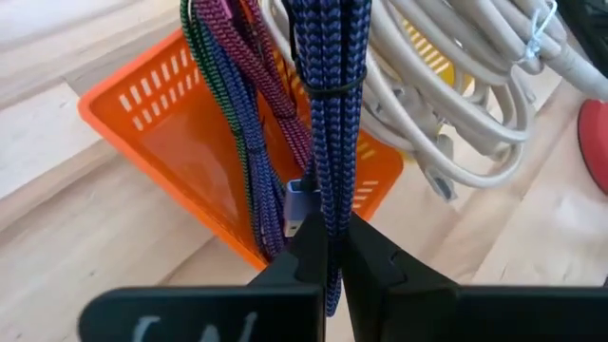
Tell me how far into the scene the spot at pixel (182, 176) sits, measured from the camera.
The depth is 8 inches.

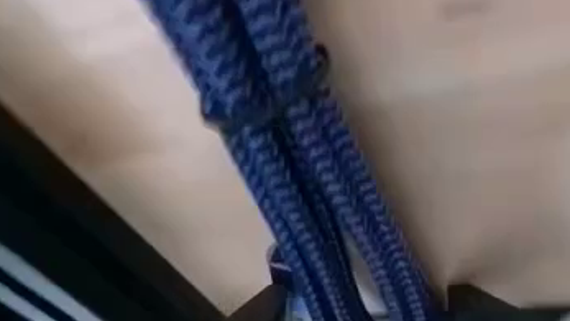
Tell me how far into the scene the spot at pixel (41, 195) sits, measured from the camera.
The depth is 4 inches.

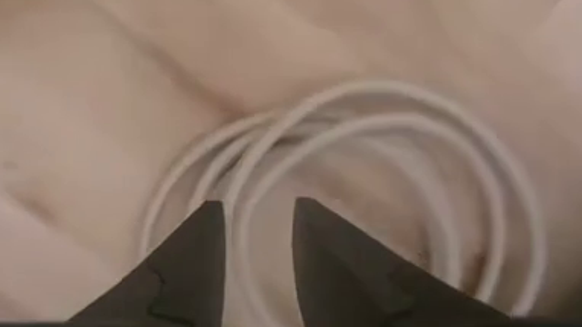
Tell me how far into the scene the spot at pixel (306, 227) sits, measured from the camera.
The depth is 4 inches.

